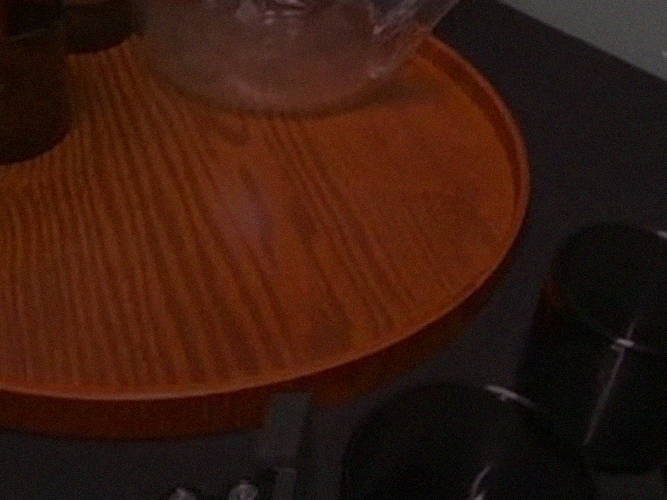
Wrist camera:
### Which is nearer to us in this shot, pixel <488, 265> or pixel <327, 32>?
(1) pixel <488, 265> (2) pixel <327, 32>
1

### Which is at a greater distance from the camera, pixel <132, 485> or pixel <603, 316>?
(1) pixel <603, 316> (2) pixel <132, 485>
1

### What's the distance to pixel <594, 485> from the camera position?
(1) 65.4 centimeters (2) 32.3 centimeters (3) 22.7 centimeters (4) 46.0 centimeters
3

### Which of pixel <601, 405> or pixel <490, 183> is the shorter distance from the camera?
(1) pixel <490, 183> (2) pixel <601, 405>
2

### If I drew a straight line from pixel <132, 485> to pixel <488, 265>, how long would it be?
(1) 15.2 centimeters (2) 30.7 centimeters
1

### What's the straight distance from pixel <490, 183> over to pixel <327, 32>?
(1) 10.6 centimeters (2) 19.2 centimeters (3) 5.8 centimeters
1

